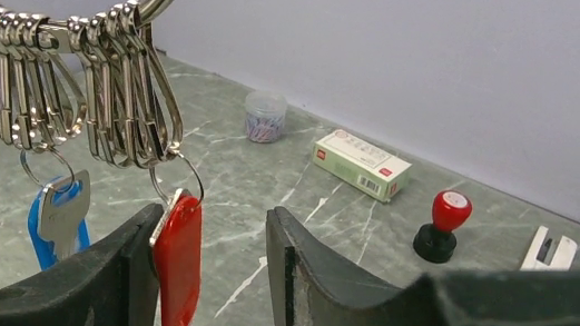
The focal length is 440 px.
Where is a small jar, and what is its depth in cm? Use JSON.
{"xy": [266, 108], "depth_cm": 61.1}
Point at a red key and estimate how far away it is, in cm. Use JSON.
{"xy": [177, 247], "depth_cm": 12.1}
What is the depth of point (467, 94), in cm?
56.7
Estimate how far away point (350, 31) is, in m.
0.628
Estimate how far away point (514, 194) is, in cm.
58.6
